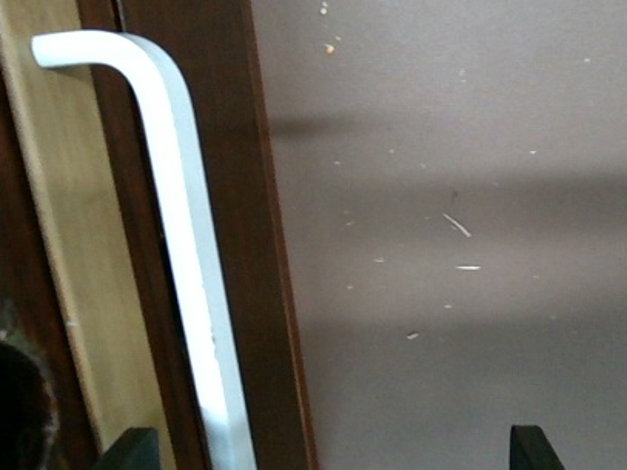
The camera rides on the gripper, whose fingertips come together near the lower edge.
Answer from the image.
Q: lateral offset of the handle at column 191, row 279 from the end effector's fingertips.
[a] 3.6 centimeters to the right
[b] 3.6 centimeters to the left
b
